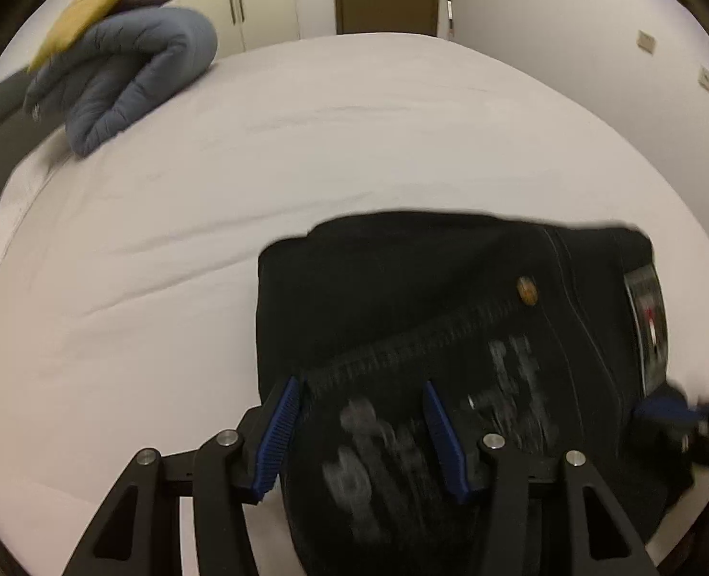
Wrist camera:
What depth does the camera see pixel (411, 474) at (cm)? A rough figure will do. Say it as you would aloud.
Ten centimetres
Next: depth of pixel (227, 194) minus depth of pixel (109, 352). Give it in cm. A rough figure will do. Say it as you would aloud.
Ten centimetres
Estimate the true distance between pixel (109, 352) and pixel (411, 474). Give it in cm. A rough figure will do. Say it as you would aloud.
Twenty-three centimetres
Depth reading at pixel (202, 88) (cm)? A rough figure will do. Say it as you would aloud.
Forty-nine centimetres
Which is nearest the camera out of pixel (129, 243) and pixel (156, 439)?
Pixel (156, 439)
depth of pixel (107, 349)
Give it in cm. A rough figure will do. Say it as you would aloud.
Seventeen centimetres
